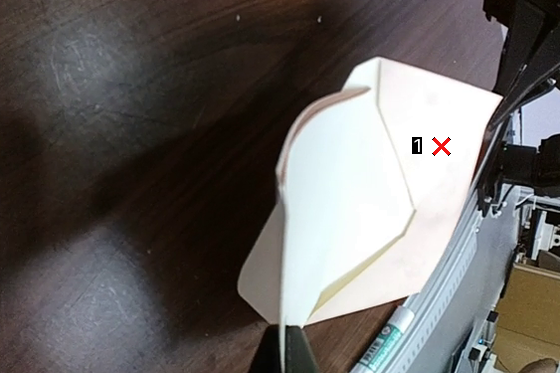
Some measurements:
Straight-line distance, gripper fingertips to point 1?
approx 11.8 centimeters

